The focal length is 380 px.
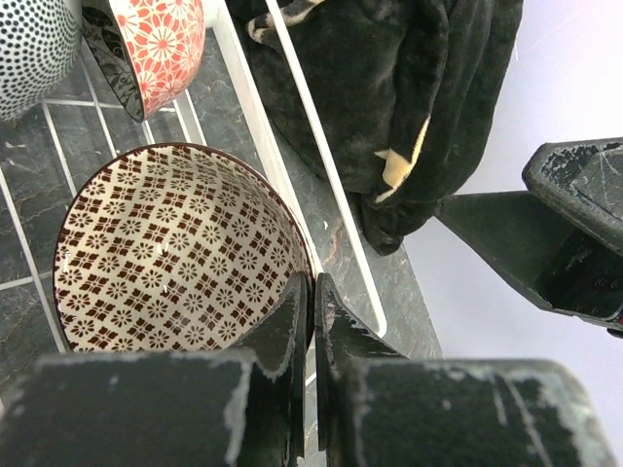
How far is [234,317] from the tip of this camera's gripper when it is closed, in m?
0.051

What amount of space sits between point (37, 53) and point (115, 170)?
4.6 cm

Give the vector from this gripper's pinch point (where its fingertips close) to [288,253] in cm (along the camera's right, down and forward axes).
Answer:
(-1.0, -1.0, 1.5)

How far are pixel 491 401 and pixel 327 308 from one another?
0.244 feet

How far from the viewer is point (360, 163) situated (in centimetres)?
37.3

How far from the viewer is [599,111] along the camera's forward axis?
44.6cm

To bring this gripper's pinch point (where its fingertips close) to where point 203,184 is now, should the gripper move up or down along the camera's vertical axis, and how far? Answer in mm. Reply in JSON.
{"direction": "up", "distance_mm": 40}

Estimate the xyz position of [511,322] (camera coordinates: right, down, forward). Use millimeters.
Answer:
(288, 133, 560)

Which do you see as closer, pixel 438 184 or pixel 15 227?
pixel 15 227

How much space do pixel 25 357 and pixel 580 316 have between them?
27.1 centimetres

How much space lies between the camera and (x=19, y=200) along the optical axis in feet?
0.671

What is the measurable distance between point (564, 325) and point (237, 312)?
52.0 cm

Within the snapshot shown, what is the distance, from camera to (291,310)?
10.3 centimetres

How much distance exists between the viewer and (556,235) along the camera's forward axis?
191mm

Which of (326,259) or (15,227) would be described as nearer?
(15,227)

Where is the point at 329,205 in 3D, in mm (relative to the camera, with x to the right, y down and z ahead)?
(14, -32, 447)

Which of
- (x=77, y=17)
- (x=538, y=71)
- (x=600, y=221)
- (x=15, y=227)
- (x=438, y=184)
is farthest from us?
(x=538, y=71)

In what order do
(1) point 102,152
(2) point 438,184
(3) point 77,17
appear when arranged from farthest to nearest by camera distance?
(2) point 438,184 > (1) point 102,152 > (3) point 77,17

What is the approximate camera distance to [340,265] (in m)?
0.428

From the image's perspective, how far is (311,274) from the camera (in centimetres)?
13.9

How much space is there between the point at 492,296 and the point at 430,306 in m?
0.096

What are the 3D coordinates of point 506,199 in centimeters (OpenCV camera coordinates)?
(9.6, -1.7, 19.2)

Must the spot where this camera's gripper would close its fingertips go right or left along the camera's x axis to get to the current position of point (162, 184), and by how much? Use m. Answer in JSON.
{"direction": "left", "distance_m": 0.064}

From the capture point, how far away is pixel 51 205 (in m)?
0.215

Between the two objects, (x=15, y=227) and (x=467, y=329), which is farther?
(x=467, y=329)

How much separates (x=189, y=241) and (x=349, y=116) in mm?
212

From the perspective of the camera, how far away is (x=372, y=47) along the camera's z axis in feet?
1.038
